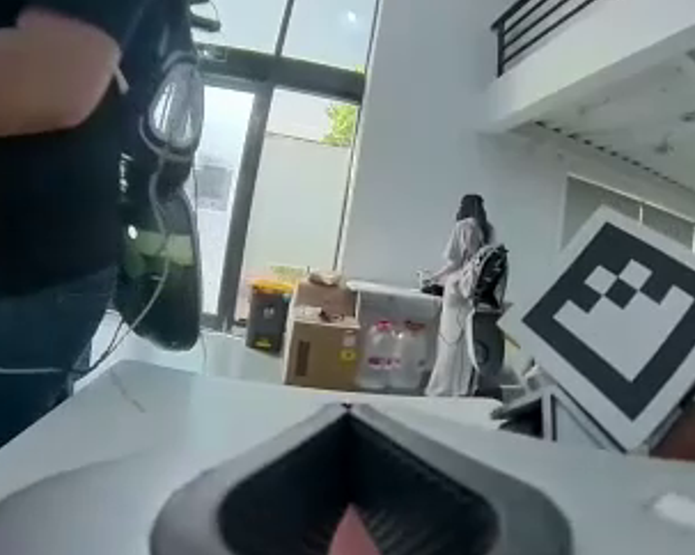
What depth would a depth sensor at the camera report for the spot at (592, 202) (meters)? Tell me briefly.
3.40m, roughly.

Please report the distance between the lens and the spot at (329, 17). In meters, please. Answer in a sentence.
It's 2.87m away.

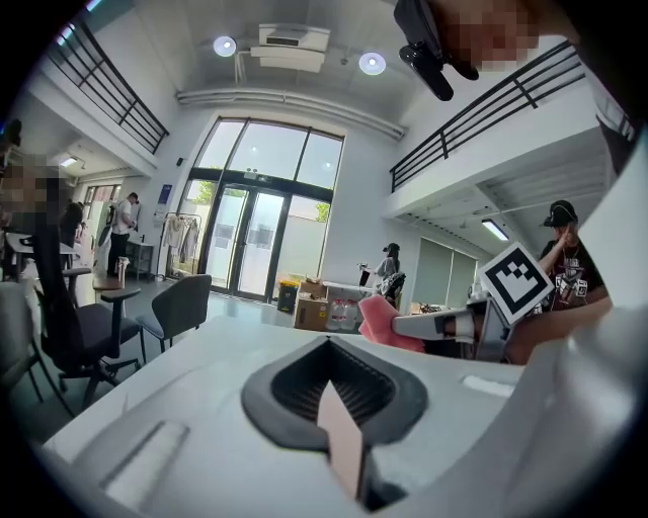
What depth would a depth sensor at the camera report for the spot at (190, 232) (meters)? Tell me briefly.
2.24m, roughly.

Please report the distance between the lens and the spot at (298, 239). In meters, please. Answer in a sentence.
It's 3.08m away.

